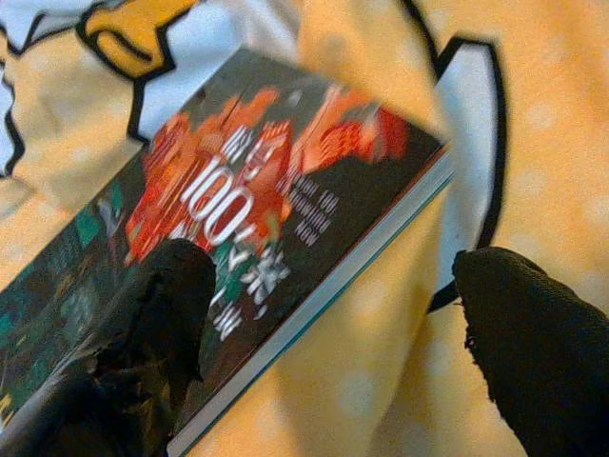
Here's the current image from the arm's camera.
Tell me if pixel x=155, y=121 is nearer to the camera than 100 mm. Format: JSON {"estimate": false}
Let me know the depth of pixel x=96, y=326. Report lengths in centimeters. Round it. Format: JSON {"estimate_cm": 7}
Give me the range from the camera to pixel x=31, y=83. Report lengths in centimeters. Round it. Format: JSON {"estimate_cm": 20}
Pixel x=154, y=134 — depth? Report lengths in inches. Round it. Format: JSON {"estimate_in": 8}
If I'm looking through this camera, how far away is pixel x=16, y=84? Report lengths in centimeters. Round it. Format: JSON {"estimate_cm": 20}
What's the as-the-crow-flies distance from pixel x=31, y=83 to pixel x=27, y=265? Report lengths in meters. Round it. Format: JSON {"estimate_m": 0.09}
